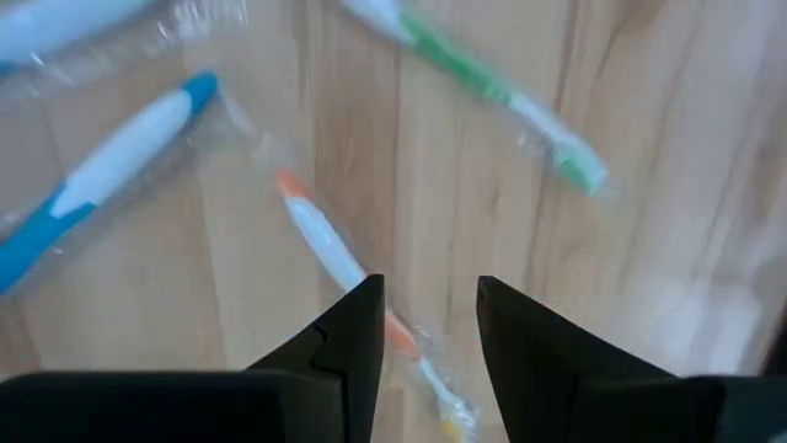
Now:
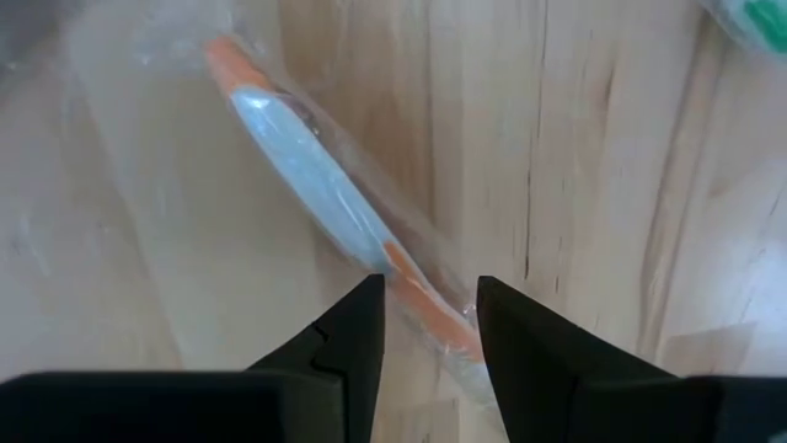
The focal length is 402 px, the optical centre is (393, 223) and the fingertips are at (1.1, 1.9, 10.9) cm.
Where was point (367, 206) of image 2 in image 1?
[356, 263]
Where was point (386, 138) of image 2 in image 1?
[367, 223]
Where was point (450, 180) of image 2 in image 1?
[405, 248]
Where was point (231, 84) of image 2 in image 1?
[287, 195]
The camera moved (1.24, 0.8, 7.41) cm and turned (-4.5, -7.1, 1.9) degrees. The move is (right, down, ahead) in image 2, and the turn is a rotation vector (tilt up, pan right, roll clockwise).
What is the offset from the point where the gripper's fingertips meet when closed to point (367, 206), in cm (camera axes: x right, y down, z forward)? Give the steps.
Match in image 1: (356, 263)
Lens distortion: small
With the camera's turn undone = (356, 263) rotated by (4.5, 7.1, -1.9) degrees = (407, 232)
Parallax in x = 407 - 367 = 40 px
Pixels from centre = 407 - 393 = 14 px
Depth = (focal length × move right - pixels from centre × move ahead) / parallax = (402 × 1.24 - 14 × 7.41) / 40 = (498.48 - 103.74) / 40 = 394.74 / 40 = 9.9 cm
Right of the camera = (x - centre x) × depth / focal length = (367 - 393) × 9.9 / 402 = -0.6 cm
Down from the camera = (y - centre y) × depth / focal length = (206 - 223) × 9.9 / 402 = -0.4 cm
Offset = (right, down, depth) - fingertips = (-0.6, -0.4, 9.9) - (1.1, 1.9, 10.9) = (-1.7, -2.3, -1.0) cm
Is that point where the fingertips would close? no
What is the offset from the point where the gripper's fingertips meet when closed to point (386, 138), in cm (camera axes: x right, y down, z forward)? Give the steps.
Match in image 1: (367, 223)
Lens distortion: small
With the camera's turn undone = (367, 223) rotated by (4.5, 7.1, -1.9) degrees = (416, 191)
Parallax in y = 191 - 138 = 53 px
Pixels from centre = 191 - 223 = -32 px
Depth = (focal length × move down - pixels from centre × move ahead) / parallax = (402 × 0.8 - (-32) × 7.41) / 53 = (321.6 - (-237.12)) / 53 = 558.72 / 53 = 10.5 cm
Right of the camera = (x - centre x) × depth / focal length = (386 - 393) × 10.5 / 402 = -0.2 cm
Down from the camera = (y - centre y) × depth / focal length = (138 - 223) × 10.5 / 402 = -2.2 cm
Offset = (right, down, depth) - fingertips = (-0.2, -2.2, 10.5) - (1.1, 1.9, 10.9) = (-1.3, -4.1, -0.4) cm
Is that point where the fingertips would close? no
